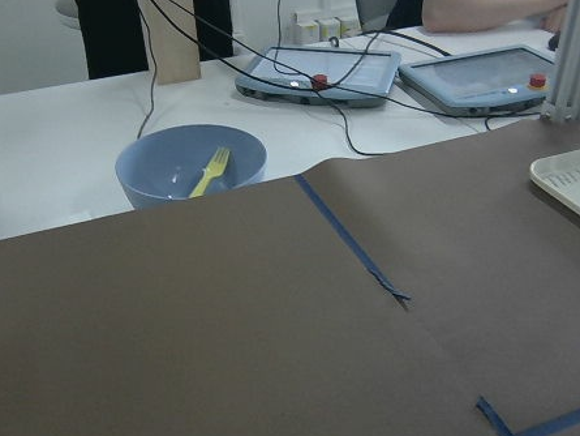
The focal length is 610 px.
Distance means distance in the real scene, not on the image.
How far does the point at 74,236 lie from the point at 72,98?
632 mm

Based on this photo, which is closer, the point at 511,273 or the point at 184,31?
the point at 511,273

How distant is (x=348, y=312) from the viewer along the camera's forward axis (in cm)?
53.8

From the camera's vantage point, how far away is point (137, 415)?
0.449 m

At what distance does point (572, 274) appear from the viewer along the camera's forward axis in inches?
22.66

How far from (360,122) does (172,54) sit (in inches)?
16.23

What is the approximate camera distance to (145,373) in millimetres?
482

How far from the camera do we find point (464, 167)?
740 millimetres

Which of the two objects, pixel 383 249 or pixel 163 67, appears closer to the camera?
pixel 383 249

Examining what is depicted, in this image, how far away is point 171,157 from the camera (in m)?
0.843

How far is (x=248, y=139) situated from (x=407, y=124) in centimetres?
35.1

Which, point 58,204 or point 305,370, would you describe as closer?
point 305,370

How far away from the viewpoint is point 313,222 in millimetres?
651

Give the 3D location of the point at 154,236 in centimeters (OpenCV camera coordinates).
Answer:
(-14.3, 2.0, 63.4)

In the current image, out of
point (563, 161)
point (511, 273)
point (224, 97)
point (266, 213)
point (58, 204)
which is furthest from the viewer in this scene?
point (224, 97)

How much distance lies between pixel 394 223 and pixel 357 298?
0.124 m

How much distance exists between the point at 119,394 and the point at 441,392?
24.8 cm

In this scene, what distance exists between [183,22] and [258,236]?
2.286 feet

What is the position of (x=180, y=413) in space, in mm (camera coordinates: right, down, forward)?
(-82, 146, 451)

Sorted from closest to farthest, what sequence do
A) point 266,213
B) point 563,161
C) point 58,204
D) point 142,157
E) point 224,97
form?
point 266,213 → point 563,161 → point 142,157 → point 58,204 → point 224,97

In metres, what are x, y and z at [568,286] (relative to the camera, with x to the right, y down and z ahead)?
(0.255, 0.063, 0.562)

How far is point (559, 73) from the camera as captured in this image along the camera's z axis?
0.793m

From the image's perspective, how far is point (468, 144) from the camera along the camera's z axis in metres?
0.789
